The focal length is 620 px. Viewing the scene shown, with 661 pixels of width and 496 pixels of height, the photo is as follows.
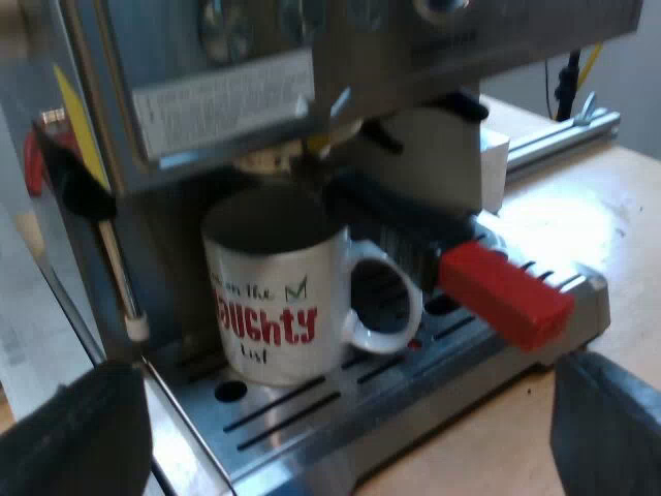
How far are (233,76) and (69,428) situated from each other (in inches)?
6.10

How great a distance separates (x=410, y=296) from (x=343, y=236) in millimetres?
55

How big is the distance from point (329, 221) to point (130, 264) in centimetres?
11.2

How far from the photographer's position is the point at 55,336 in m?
0.413

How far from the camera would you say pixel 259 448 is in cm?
32.5

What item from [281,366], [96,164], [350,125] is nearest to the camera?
[96,164]

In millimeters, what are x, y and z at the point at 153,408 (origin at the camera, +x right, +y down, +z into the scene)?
(-104, 81, 354)

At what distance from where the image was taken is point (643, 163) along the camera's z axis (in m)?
0.698

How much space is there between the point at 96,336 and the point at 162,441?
84 millimetres

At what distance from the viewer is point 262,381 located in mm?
364

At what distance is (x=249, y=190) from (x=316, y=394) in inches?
4.84

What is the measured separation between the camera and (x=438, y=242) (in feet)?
0.773

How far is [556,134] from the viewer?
0.709 meters

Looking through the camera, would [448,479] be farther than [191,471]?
Yes

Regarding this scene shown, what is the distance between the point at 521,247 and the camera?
47.5 cm

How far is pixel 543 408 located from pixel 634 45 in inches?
46.39

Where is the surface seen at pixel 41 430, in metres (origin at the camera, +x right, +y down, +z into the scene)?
(-0.042, 0.024, 0.090)

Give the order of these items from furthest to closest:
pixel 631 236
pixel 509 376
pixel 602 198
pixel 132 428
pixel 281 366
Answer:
pixel 602 198, pixel 631 236, pixel 509 376, pixel 281 366, pixel 132 428

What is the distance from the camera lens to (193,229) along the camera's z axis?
0.360 m

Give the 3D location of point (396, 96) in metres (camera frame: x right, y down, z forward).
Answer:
(0.024, -0.072, 0.269)

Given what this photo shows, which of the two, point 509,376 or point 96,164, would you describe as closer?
point 96,164

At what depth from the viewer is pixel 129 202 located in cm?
32.6

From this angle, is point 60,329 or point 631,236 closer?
point 60,329
